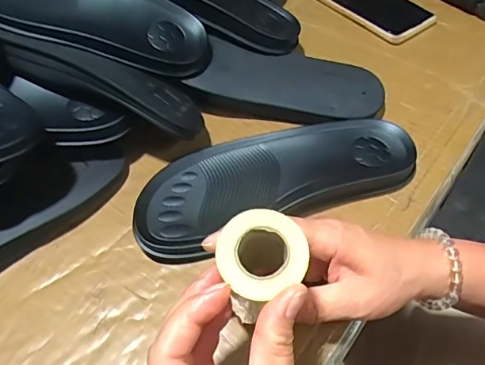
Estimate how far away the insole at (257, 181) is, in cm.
40.4
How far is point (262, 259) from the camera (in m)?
0.229
